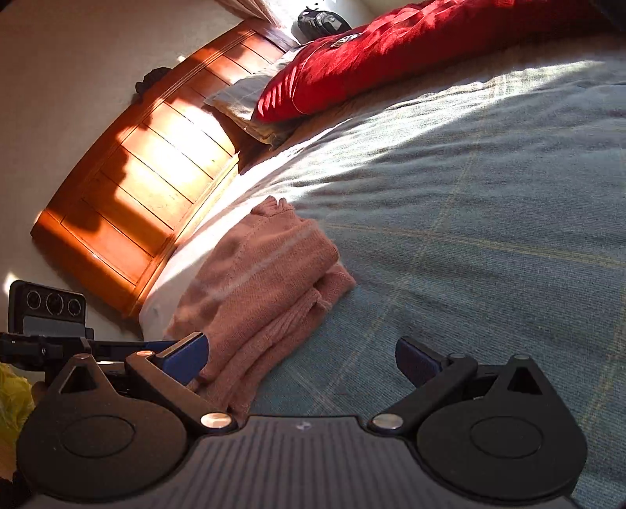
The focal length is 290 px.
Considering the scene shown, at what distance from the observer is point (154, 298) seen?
781mm

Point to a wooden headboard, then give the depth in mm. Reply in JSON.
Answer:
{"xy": [157, 172], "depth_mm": 940}

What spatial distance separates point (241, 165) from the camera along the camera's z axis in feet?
3.577

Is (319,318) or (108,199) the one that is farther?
(108,199)

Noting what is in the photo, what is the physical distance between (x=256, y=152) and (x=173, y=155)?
0.338 metres

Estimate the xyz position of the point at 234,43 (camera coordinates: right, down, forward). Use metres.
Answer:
(-0.329, -1.066, 1.040)

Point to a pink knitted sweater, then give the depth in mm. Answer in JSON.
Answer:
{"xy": [258, 282], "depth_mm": 245}

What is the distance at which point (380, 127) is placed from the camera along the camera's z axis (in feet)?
1.385

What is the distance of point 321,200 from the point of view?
39.6 centimetres

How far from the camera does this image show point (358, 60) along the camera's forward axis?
0.534 m

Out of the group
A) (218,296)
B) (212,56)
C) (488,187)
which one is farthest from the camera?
(212,56)

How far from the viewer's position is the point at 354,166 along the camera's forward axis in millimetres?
398

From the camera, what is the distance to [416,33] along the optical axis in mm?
395

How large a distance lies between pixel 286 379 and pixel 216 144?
3.463 feet

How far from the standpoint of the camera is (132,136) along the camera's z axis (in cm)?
88.3

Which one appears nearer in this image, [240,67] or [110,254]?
[110,254]

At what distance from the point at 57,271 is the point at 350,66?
1.207m

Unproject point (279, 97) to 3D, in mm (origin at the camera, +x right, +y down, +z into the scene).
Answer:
(-83, -573, 848)

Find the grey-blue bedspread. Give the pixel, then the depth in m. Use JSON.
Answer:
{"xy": [470, 235], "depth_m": 0.186}

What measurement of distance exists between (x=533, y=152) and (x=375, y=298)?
0.192m

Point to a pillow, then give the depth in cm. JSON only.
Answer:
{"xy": [243, 102], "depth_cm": 96.7}
